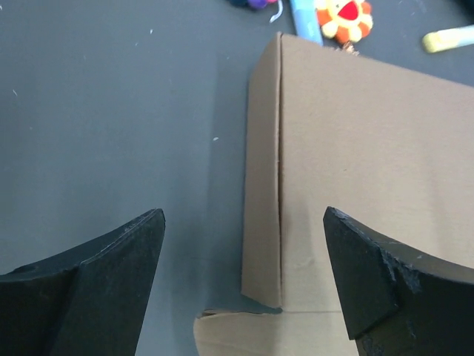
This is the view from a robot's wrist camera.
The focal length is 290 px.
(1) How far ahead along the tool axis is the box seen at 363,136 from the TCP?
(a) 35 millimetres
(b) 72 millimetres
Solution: b
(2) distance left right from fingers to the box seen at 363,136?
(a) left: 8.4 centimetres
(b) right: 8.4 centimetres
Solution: b
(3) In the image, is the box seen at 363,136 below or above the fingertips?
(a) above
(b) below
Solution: a
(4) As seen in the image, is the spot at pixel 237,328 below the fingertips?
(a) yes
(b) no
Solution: a
